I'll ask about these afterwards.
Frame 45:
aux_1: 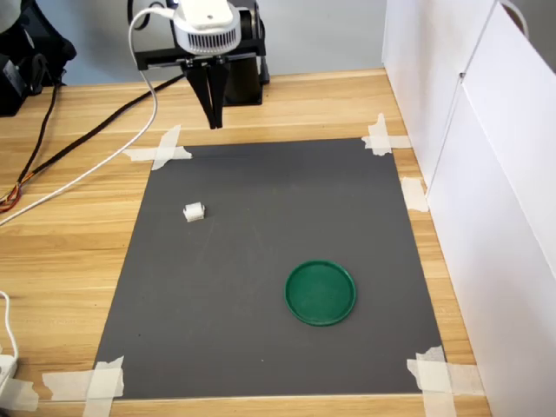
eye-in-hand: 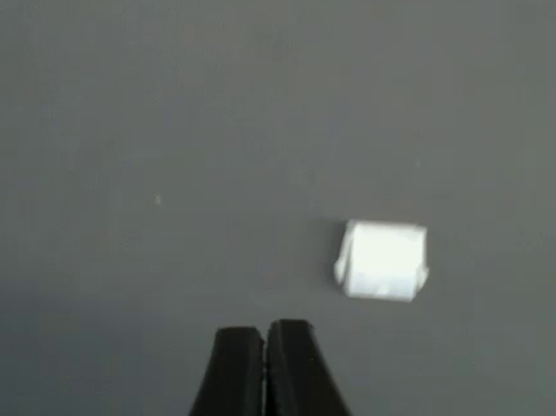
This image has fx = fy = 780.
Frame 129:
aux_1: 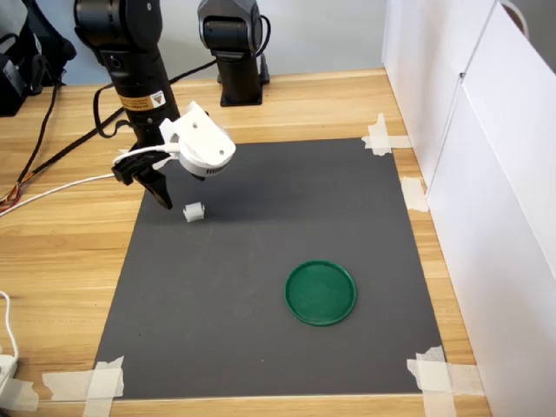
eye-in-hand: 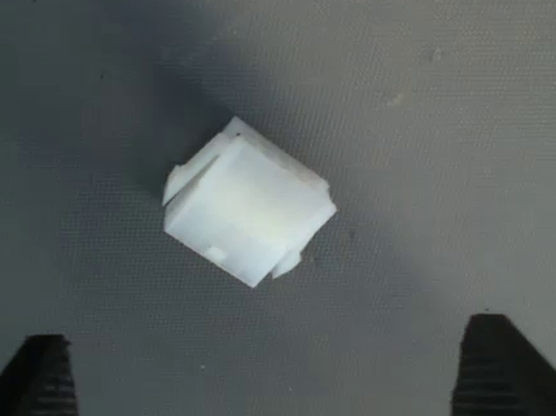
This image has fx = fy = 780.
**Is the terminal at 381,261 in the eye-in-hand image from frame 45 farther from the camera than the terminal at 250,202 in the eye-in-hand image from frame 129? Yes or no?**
yes

